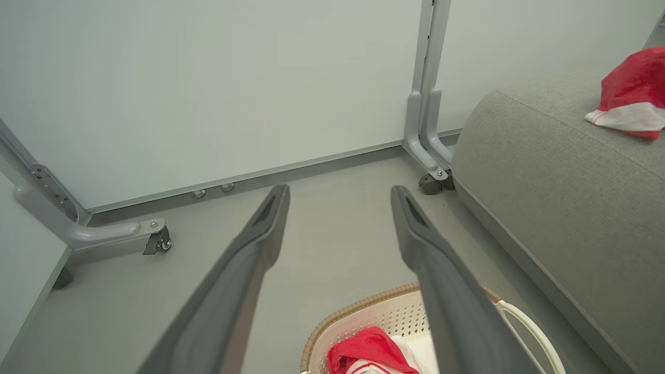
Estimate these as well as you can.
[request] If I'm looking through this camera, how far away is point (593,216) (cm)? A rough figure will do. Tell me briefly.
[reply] The depth at point (593,216) is 33 centimeters.
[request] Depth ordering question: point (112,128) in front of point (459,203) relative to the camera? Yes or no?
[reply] yes
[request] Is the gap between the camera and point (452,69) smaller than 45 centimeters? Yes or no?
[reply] no
